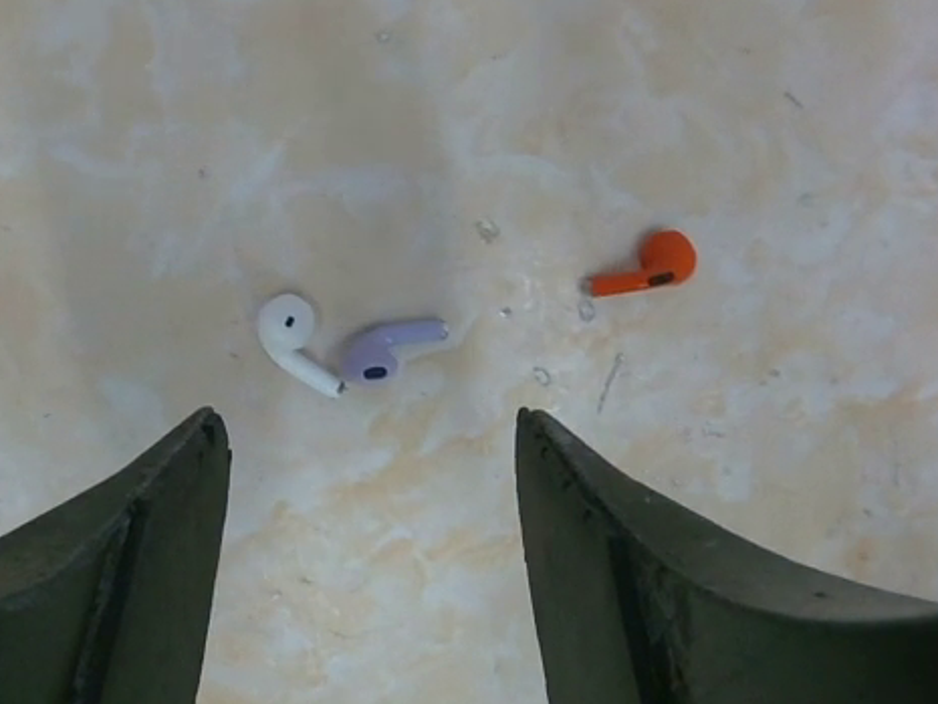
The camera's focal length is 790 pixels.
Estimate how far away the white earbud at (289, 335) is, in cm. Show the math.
Actual size ≈ 2.8 cm
Edges: (274, 297), (312, 388)
Size in the image = √((312 - 274)² + (388 - 297)²) = 99 px
Distance = focal length · actual size / size in the image = 790 · 2.8 / 99 = 22.3 cm
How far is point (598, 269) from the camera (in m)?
0.237
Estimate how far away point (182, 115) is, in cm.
21.6
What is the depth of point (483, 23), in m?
0.225
